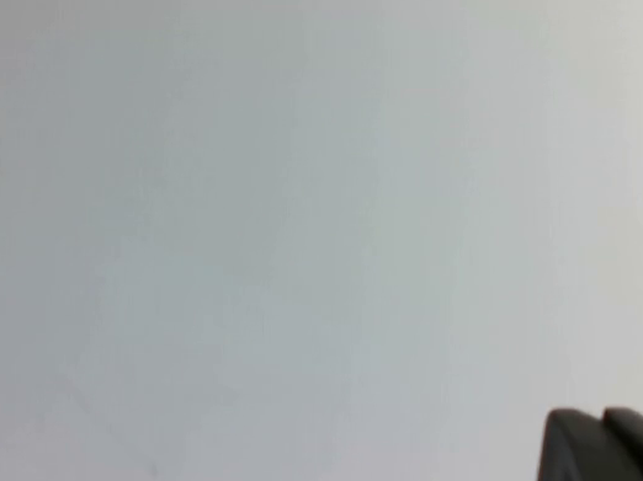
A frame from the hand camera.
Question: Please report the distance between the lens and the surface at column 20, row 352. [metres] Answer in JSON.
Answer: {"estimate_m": 0.509}

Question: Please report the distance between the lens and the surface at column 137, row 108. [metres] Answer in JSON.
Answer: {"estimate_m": 0.499}

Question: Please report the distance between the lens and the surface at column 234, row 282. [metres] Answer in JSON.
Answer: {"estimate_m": 0.503}

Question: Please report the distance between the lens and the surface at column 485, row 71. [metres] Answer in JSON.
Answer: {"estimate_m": 0.498}

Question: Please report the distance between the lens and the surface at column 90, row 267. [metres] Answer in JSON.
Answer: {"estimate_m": 0.505}

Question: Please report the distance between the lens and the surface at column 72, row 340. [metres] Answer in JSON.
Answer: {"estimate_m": 0.507}

